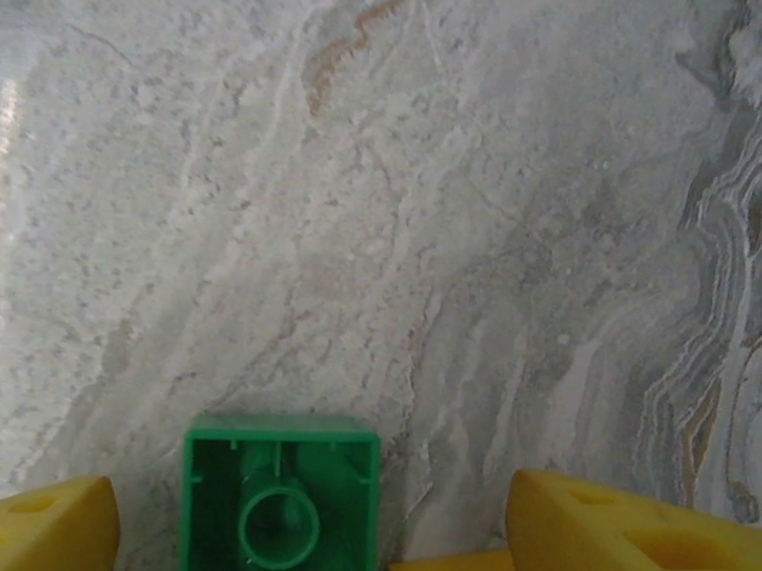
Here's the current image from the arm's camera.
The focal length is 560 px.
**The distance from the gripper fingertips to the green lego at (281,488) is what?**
6 millimeters

